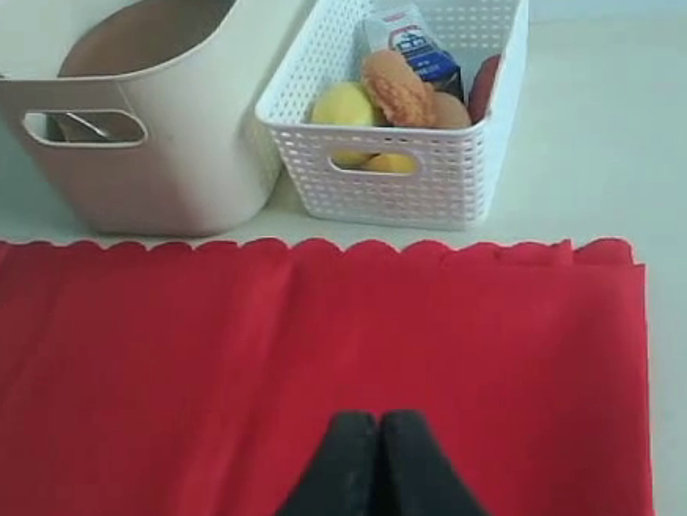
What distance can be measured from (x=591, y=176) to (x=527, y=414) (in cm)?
18.8

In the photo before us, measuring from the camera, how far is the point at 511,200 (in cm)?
50.9

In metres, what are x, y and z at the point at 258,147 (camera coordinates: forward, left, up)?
(0.516, 0.056, 0.074)

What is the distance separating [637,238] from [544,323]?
89 millimetres

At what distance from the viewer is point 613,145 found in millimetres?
527

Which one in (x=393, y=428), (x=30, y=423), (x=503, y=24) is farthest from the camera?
(x=503, y=24)

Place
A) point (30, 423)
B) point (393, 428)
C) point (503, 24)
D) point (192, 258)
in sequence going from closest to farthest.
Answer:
point (393, 428) → point (30, 423) → point (192, 258) → point (503, 24)

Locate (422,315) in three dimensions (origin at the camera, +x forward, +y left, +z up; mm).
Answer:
(457, -47, -34)

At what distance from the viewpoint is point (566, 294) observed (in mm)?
441

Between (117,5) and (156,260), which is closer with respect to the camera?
(156,260)

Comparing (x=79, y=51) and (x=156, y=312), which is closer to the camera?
(x=156, y=312)

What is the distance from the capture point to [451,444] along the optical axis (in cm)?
39.7

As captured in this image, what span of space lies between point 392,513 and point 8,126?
0.48m

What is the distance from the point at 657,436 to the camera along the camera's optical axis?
1.249 ft

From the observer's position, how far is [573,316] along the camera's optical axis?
430 mm

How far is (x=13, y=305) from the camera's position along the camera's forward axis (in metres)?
0.53

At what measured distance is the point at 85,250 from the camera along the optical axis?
554mm

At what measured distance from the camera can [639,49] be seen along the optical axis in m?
0.59

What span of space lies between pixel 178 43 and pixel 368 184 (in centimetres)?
18.3

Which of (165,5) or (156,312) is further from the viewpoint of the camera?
(165,5)

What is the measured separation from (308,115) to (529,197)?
0.533ft

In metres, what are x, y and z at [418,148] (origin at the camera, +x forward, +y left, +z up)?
(0.448, -0.044, 0.064)

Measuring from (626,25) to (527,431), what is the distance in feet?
1.24
